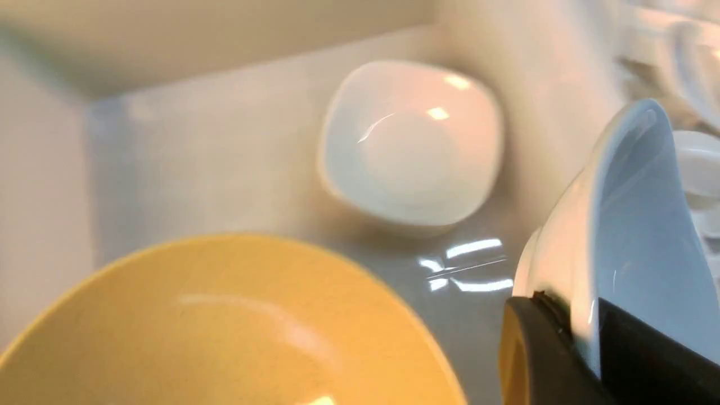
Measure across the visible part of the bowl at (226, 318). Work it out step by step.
True span ≈ 19.3 cm
Edges: (39, 319), (418, 319)
Apparent span = 418 − 39 = 379 px
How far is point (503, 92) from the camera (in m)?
0.358
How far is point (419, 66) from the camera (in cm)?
39.3
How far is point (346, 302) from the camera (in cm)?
27.7
